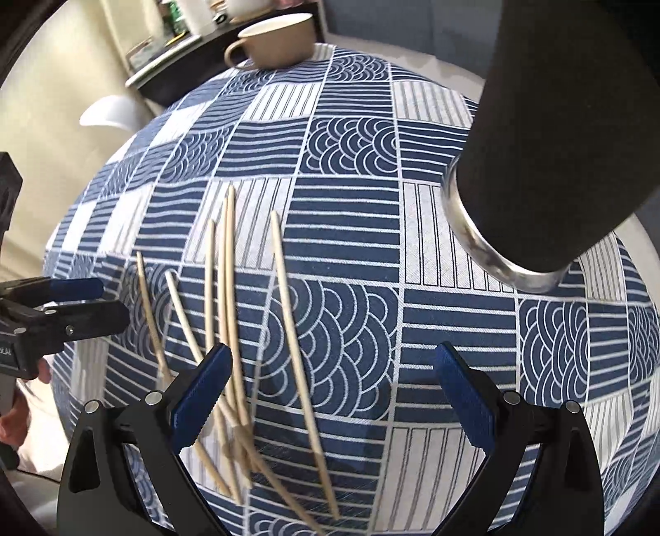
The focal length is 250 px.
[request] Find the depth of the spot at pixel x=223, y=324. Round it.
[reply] ~14 centimetres
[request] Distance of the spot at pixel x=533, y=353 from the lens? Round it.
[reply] ~11 centimetres
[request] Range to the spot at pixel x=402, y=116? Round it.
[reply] ~19 centimetres
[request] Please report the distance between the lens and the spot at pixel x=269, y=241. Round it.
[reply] ~16 centimetres
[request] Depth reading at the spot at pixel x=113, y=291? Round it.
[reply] ~16 centimetres
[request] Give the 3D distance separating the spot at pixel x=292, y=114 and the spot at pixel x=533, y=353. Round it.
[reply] ~27 centimetres
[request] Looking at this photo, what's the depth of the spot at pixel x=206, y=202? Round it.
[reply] ~18 centimetres
